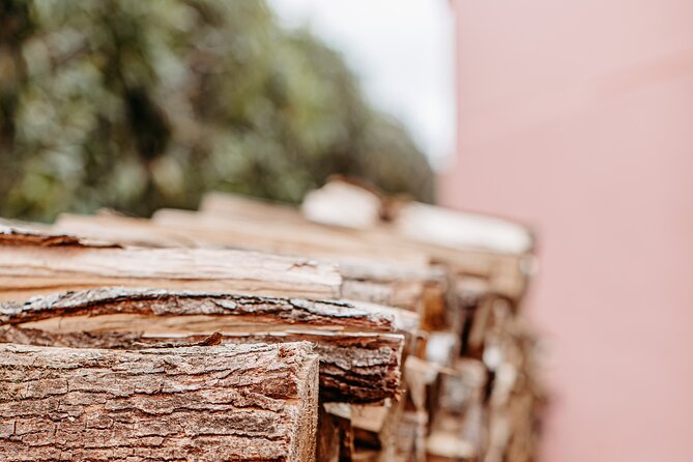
Guess how far the split log at (237, 234) is from the lens. Tell me briefly.

80.8 centimeters.

